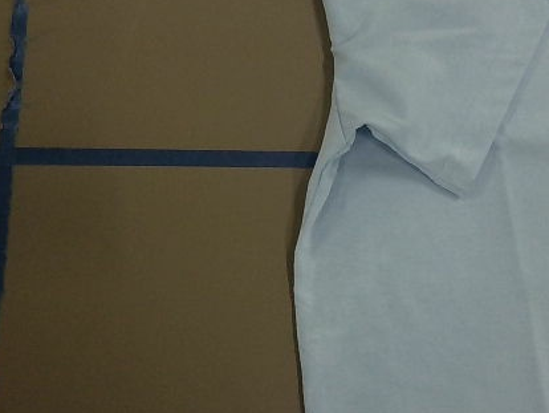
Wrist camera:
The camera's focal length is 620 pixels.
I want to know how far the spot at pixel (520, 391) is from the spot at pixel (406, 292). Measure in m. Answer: 0.08 metres.
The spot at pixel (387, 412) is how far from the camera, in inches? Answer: 14 inches.
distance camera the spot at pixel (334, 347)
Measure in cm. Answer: 34 centimetres.
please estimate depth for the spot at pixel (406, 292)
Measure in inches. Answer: 14 inches.
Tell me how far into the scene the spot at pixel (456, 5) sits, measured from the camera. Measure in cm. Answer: 40 centimetres.
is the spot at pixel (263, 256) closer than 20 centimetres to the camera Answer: No.
